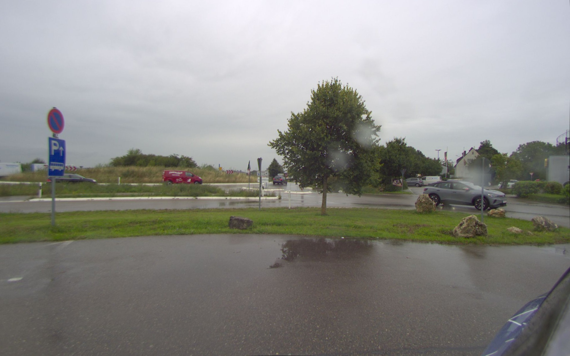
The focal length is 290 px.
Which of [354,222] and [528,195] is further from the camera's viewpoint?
[528,195]

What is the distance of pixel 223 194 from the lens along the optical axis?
25.0 metres

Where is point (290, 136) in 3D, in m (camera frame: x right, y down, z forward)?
(0.38, -1.51, 12.05)

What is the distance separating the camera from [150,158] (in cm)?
5467

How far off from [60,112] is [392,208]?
15.2 m

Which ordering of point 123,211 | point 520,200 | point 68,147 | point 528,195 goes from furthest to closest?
point 528,195 → point 520,200 → point 123,211 → point 68,147

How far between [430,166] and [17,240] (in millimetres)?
68511

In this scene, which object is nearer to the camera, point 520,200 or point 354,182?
point 354,182

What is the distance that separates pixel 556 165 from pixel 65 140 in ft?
138

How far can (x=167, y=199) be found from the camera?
23270mm

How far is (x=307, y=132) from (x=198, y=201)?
13372 mm

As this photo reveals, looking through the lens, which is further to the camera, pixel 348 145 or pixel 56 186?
pixel 56 186

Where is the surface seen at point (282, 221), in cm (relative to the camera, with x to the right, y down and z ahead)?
(4, 130, 850)

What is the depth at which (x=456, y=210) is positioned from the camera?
16.0 metres

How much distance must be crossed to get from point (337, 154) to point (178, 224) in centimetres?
674

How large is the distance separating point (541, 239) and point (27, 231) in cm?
1208

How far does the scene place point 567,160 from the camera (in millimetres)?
30699

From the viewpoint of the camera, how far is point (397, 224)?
8513 millimetres

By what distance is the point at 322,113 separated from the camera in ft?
38.2

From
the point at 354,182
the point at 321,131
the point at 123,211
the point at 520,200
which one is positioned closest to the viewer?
the point at 321,131

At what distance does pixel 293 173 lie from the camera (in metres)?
12.1

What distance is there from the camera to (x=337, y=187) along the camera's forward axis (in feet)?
47.4

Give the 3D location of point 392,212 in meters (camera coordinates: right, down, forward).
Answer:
(5.68, 1.87, 15.12)
